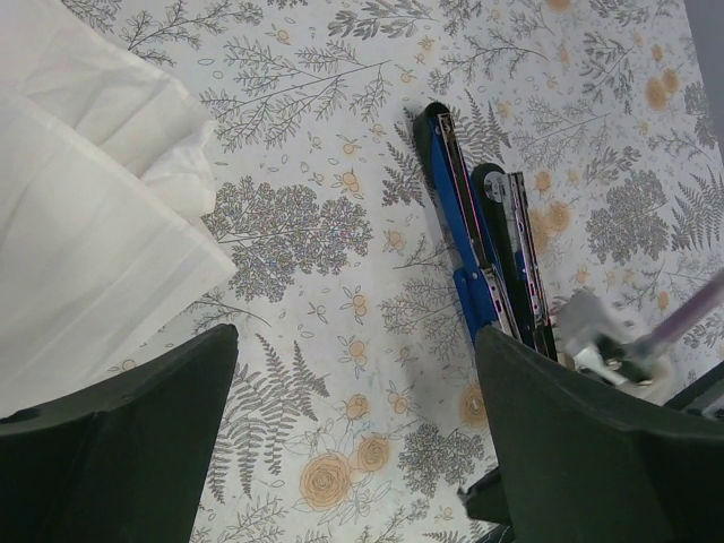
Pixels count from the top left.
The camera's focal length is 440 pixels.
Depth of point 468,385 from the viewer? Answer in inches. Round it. 15 inches.
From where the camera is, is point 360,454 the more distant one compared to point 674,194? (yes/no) No.
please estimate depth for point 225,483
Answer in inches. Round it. 12 inches.
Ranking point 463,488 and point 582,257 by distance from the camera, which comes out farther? Point 582,257.
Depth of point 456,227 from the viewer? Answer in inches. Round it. 14 inches.
